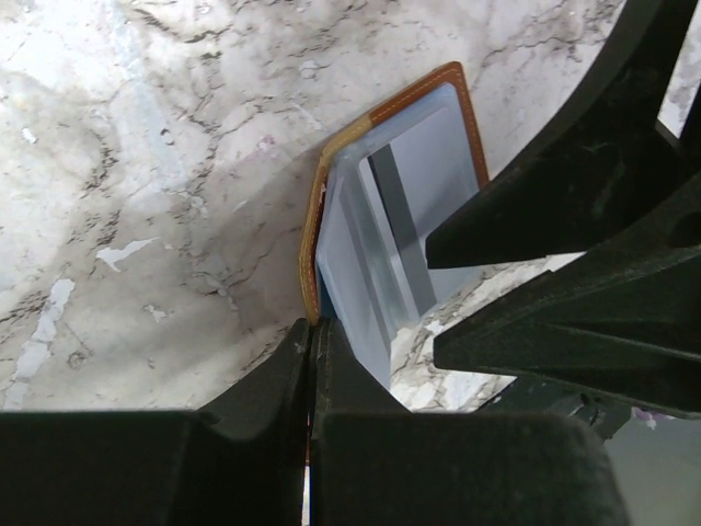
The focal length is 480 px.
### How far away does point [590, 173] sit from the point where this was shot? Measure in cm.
It's about 17.0 centimetres away.

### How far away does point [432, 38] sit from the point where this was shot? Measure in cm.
It's about 21.4 centimetres away.

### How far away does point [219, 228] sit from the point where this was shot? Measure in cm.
It's about 17.9 centimetres away.

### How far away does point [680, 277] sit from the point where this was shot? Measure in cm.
It's about 12.4 centimetres away.

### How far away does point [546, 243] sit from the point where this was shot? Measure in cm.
It's about 18.9 centimetres away.

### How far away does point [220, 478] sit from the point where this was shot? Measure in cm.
It's about 4.1 centimetres away.

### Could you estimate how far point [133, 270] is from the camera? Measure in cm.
Its depth is about 16.5 centimetres.

